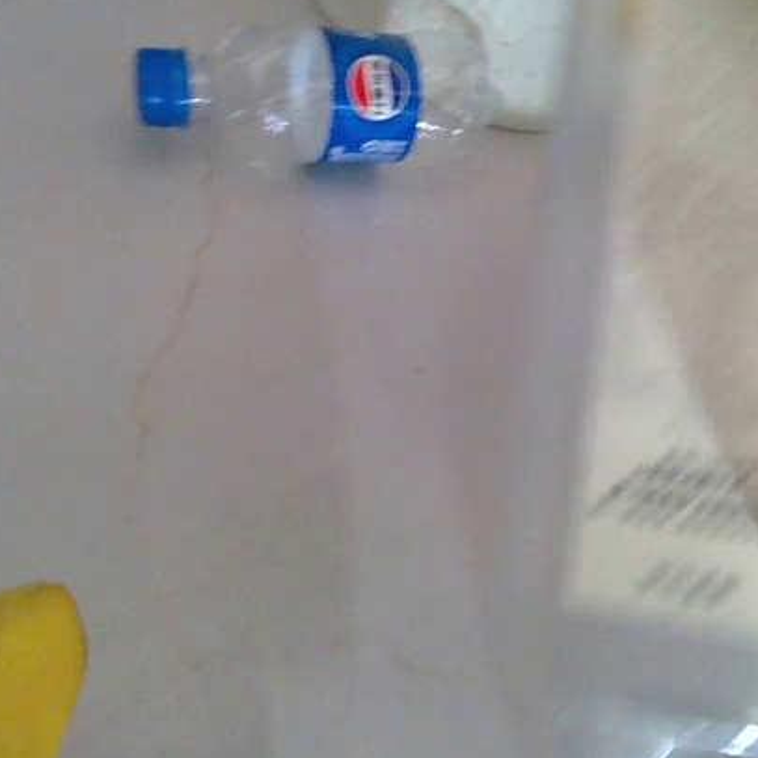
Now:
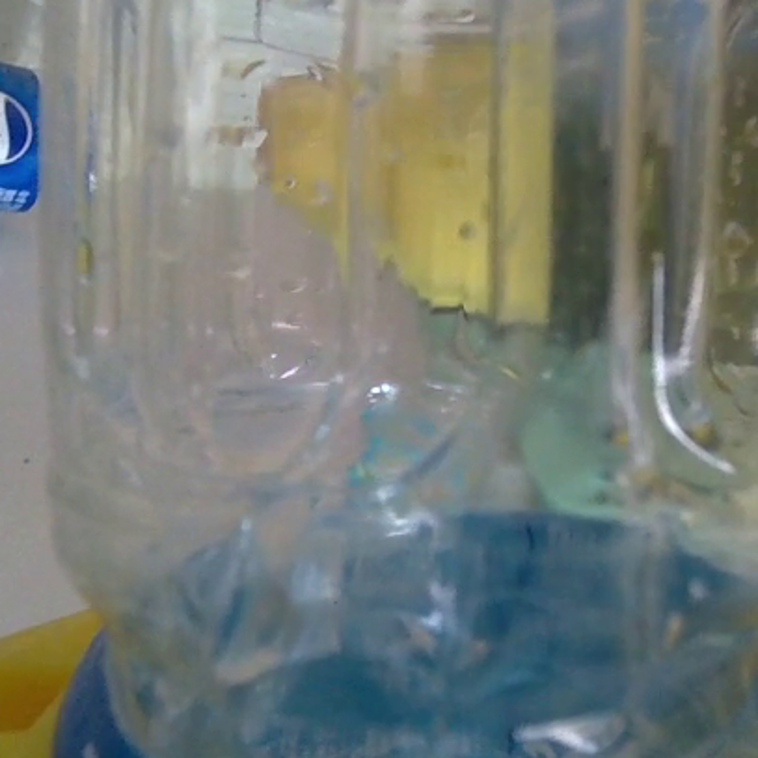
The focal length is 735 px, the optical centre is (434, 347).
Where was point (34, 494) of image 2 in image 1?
[424, 400]
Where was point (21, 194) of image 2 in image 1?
[400, 144]
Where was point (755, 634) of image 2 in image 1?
on the gripper
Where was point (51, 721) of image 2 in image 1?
on the gripper
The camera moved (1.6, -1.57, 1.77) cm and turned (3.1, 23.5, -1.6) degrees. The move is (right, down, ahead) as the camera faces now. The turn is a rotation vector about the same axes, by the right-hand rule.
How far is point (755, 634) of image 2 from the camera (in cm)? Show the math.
In image 1: it moves with the camera, so can't triangulate
Depth: about 7.3 cm
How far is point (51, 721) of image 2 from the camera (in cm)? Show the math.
In image 1: it moves with the camera, so can't triangulate
Depth: about 6.2 cm
